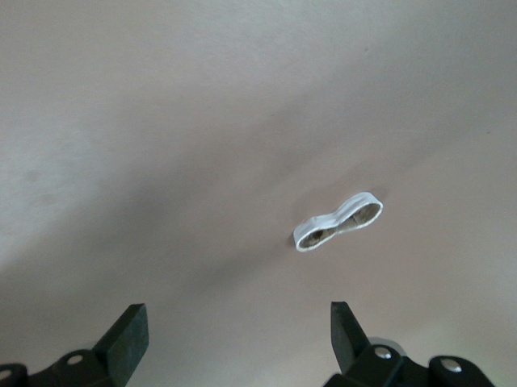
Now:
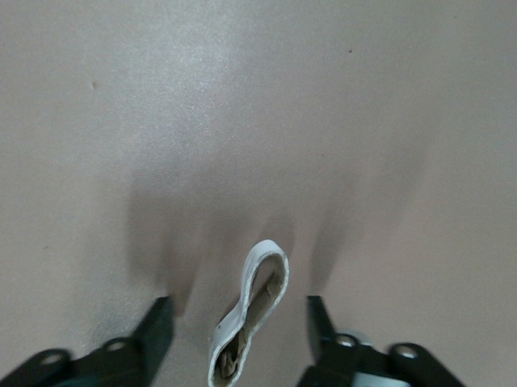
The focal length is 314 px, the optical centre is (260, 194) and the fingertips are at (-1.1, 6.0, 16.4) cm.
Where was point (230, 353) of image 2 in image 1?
[315, 235]
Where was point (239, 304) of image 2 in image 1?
[336, 215]
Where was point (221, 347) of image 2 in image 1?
[318, 229]
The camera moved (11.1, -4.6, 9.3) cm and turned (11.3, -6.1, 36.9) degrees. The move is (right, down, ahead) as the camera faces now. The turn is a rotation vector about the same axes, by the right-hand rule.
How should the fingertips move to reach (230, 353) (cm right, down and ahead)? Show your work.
In image 1: (315, 235)
Lens distortion: small
Corrected for the turn = (315, 235) rotated by (-11.3, 6.1, -36.9) degrees = (385, 242)
Parallax in x = 385 - 230 = 155 px
Pixels from centre = 385 - 260 = 125 px
Depth = (focal length * move right - pixels from centre * move ahead) / parallax = (314 * 11.1 - 125 * 9.3) / 155 = (3485.4 - 1162.5) / 155 = 2322.9 / 155 = 15.0 cm
Right of the camera = (x - centre x) * depth / focal length = (230 - 260) * 15.0 / 314 = -1.4 cm
Down from the camera = (y - centre y) * depth / focal length = (353 - 194) * 15.0 / 314 = 7.6 cm
From the fingertips = (right, down, depth) - fingertips = (-1.4, 7.6, 15.0) - (-1.1, 6.0, 16.4) = (-0.3, 1.6, -1.4) cm
Between the fingers? maybe
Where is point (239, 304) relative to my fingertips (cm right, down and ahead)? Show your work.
In image 1: (336, 215)
Lens distortion: small
Corrected for the turn = (336, 215) rotated by (-11.3, 6.1, -36.9) degrees = (389, 212)
Parallax in x = 389 - 239 = 150 px
Pixels from centre = 389 - 260 = 129 px
Depth = (focal length * move right - pixels from centre * move ahead) / parallax = (314 * 11.1 - 129 * 9.3) / 150 = (3485.4 - 1199.7) / 150 = 2285.7 / 150 = 15.2 cm
Right of the camera = (x - centre x) * depth / focal length = (239 - 260) * 15.2 / 314 = -1.0 cm
Down from the camera = (y - centre y) * depth / focal length = (304 - 194) * 15.2 / 314 = 5.3 cm
From the fingertips = (right, down, depth) - fingertips = (-1.0, 5.3, 15.2) - (-1.1, 6.0, 16.4) = (0.1, -0.7, -1.2) cm
Between the fingers? yes
